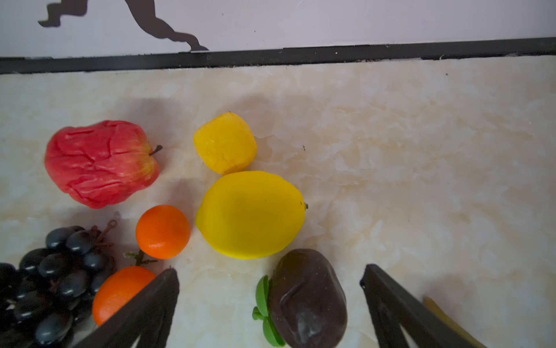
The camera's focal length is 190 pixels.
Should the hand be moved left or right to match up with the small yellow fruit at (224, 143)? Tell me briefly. Confirmed: left.
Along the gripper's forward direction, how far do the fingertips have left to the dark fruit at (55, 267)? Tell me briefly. Approx. 1.4 in.
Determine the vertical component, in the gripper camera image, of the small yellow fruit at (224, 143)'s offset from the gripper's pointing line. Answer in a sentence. Offset is 1.3 in up.
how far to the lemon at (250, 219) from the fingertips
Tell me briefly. About 1.9 in straight-line.
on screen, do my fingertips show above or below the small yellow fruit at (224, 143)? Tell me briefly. In the photo, the fingertips are below the small yellow fruit at (224, 143).
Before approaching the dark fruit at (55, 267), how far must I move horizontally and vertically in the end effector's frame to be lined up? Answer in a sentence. Shift 6.5 in to the left and 1.7 in down.
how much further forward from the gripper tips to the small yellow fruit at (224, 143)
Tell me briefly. 3.5 in more.
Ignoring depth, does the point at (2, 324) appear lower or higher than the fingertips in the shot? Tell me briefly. In the shot, the point at (2, 324) appears lower than the fingertips.
